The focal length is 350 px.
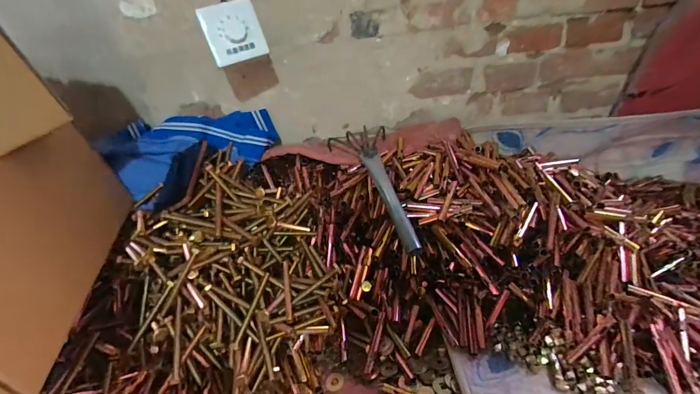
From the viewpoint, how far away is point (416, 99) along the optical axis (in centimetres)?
70.3

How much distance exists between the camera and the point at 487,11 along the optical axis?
0.64 m

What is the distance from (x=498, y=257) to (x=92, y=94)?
805 millimetres

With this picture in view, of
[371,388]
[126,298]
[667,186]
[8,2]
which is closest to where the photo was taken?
[371,388]

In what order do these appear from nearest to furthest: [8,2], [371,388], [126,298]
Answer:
1. [371,388]
2. [126,298]
3. [8,2]

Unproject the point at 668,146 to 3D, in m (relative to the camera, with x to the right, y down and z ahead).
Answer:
(0.666, -0.106, 0.729)

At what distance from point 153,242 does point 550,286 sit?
1.894 ft

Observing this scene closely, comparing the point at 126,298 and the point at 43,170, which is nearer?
the point at 43,170

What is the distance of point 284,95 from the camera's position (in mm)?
695

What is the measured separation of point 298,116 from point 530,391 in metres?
0.59

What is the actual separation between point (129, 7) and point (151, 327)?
536mm

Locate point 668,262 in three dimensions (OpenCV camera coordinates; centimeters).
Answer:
(45.5, 9.3, 49.8)

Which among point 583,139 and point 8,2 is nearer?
point 8,2

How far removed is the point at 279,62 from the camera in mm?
663

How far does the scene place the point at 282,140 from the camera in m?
0.74

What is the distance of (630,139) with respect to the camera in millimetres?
797

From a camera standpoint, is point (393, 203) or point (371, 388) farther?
point (393, 203)

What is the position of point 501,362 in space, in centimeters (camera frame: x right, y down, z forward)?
(20.0, 21.8, 45.8)

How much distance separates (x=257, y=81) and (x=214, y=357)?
1.610 ft

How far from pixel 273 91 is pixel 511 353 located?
602 mm

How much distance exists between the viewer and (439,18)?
64.1cm

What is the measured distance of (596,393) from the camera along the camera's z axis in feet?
1.33

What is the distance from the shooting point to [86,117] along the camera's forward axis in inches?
27.54
